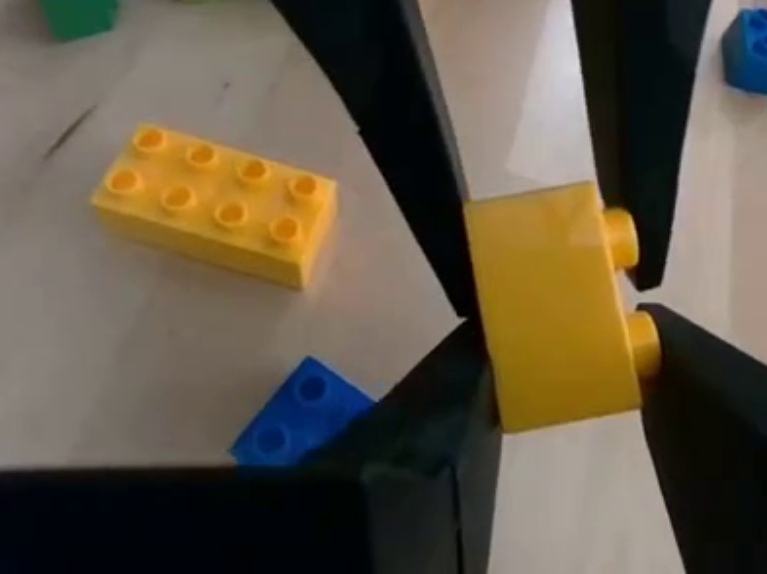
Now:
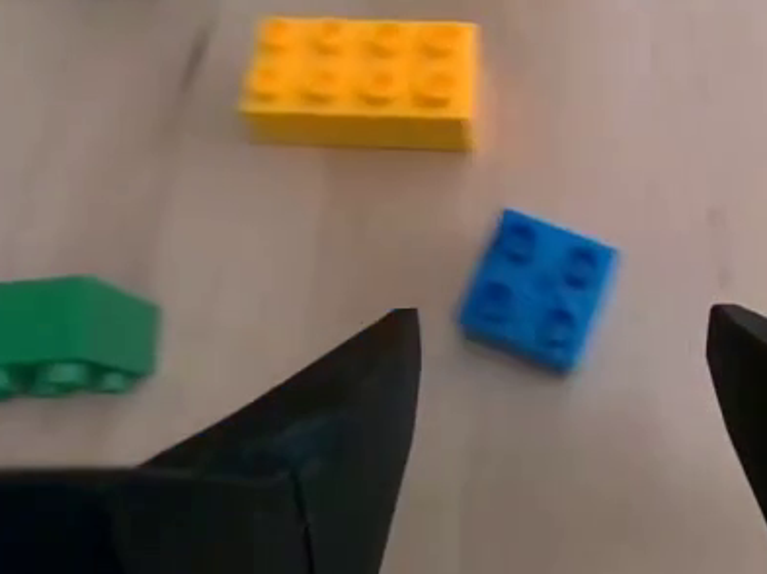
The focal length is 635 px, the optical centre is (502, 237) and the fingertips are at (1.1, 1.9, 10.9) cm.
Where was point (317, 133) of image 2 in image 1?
[158, 239]
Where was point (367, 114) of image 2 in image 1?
[209, 237]
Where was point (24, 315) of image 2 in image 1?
out of view
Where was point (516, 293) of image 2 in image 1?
[288, 443]
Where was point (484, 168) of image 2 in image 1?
[311, 309]
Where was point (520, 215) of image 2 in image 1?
[318, 365]
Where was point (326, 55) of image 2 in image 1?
[188, 174]
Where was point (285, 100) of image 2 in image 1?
[135, 205]
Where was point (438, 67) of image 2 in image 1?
[288, 213]
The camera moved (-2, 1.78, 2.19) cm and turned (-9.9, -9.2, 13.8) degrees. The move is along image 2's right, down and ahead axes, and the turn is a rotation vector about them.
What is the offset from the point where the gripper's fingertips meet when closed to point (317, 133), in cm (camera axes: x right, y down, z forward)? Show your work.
Match in image 1: (158, 239)
Lens distortion: small
Corrected for the turn = (158, 239) rotated by (9.9, 9.2, -13.8) degrees = (275, 198)
Parallax in y = 198 - 133 = 65 px
Pixels from centre = 198 - 237 = -39 px
Depth = (focal length * move down - pixels from centre * move ahead) / parallax = (635 * 1.78 - (-39) * 2.19) / 65 = (1130.3 - (-85.41)) / 65 = 1215.71 / 65 = 18.7 cm
Right of the camera = (x - centre x) * depth / focal length = (317 - 502) * 18.7 / 635 = -5.4 cm
Down from the camera = (y - centre y) * depth / focal length = (133 - 237) * 18.7 / 635 = -3.1 cm
Offset = (right, down, depth) - fingertips = (-5.4, -3.1, 18.7) - (1.1, 1.9, 10.9) = (-6.5, -5.0, 7.8) cm
Between the fingers? no
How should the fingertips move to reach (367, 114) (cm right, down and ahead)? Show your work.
Match in image 1: (209, 237)
Lens distortion: small
Corrected for the turn = (209, 237) rotated by (9.9, 9.2, -13.8) degrees = (318, 185)
Parallax in y = 185 - 114 = 71 px
Pixels from centre = 185 - 237 = -52 px
Depth = (focal length * move down - pixels from centre * move ahead) / parallax = (635 * 1.78 - (-52) * 2.19) / 71 = (1130.3 - (-113.88)) / 71 = 1244.18 / 71 = 17.5 cm
Right of the camera = (x - centre x) * depth / focal length = (367 - 502) * 17.5 / 635 = -3.7 cm
Down from the camera = (y - centre y) * depth / focal length = (114 - 237) * 17.5 / 635 = -3.4 cm
Offset = (right, down, depth) - fingertips = (-3.7, -3.4, 17.5) - (1.1, 1.9, 10.9) = (-4.8, -5.3, 6.6) cm
Between the fingers? no
